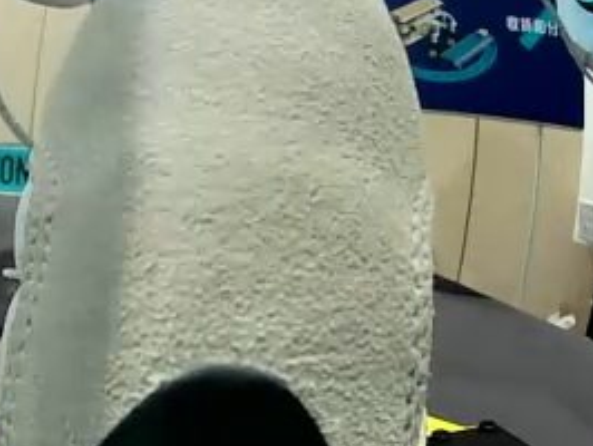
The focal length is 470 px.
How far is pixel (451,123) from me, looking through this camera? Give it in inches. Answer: 93
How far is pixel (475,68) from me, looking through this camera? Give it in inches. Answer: 71
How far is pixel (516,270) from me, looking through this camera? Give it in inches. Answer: 100
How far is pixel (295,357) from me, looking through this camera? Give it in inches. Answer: 2
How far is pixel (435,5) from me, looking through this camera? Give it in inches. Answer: 72
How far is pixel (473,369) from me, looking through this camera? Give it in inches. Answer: 10
